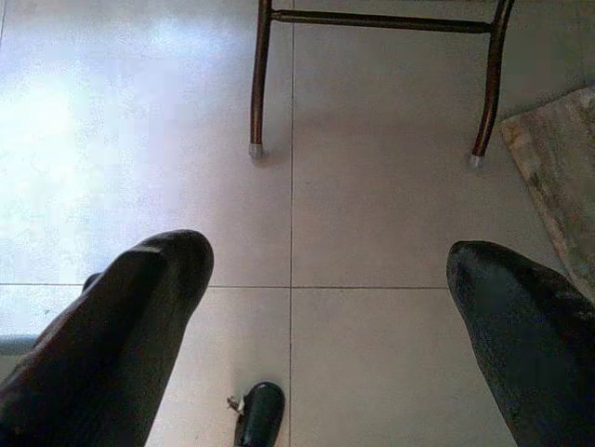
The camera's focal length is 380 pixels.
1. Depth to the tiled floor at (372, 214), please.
25.5 in.
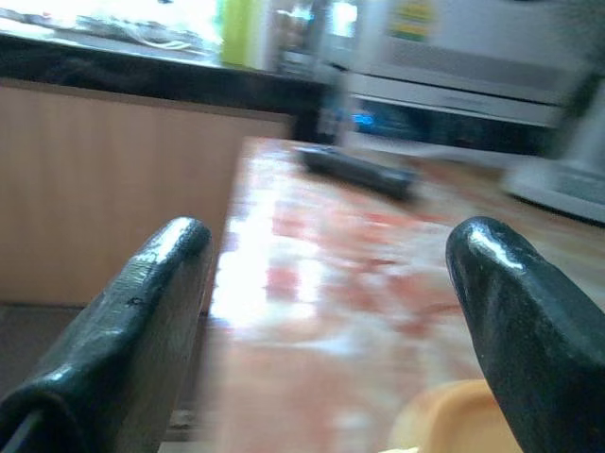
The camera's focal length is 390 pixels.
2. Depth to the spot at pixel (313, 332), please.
10.2 in.
